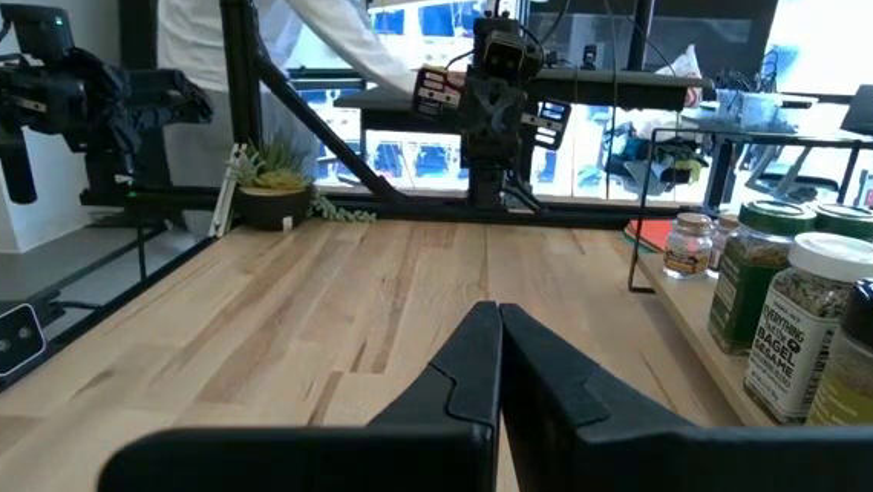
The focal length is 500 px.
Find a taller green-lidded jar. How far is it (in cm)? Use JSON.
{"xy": [774, 221], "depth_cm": 32.3}
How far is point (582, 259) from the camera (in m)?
0.64
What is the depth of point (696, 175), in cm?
280.9
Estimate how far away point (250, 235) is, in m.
0.68
